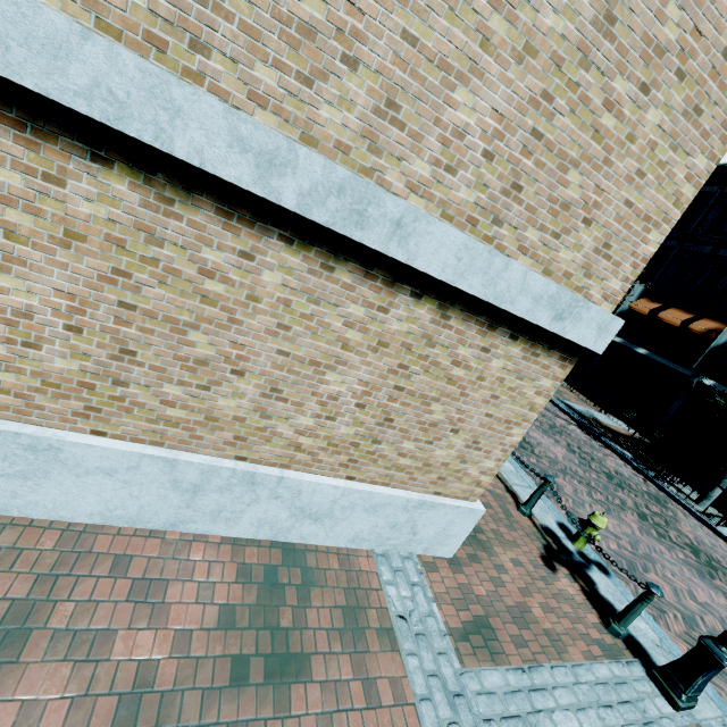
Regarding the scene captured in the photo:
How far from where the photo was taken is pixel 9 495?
2.93 m

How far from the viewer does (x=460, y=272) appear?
9.77 ft

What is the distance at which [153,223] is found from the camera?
2408 mm

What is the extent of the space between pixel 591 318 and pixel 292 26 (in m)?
3.35

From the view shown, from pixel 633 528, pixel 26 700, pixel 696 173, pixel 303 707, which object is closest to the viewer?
pixel 26 700

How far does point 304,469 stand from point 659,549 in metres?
8.86

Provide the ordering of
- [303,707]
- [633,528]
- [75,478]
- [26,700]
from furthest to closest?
[633,528] → [75,478] → [303,707] → [26,700]

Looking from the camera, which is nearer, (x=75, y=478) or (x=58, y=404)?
(x=58, y=404)

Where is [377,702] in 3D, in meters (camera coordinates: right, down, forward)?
(0.12, 2.77, 2.97)

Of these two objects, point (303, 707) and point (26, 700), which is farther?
point (303, 707)

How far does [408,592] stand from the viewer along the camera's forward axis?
4000mm

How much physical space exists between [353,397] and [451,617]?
9.01 feet

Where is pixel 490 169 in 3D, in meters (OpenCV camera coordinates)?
(0.96, -1.47, 2.77)

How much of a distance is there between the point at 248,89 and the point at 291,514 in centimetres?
358

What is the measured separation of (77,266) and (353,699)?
3834 millimetres

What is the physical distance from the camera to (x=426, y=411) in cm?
371

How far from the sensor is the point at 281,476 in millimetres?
3502

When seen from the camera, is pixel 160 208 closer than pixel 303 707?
Yes

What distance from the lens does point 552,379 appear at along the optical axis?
3.92 m

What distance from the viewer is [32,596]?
2619mm

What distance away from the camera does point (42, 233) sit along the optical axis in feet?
7.52

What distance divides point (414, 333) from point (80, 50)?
107 inches

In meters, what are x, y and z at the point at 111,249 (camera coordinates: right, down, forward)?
(-1.67, -0.76, 2.42)
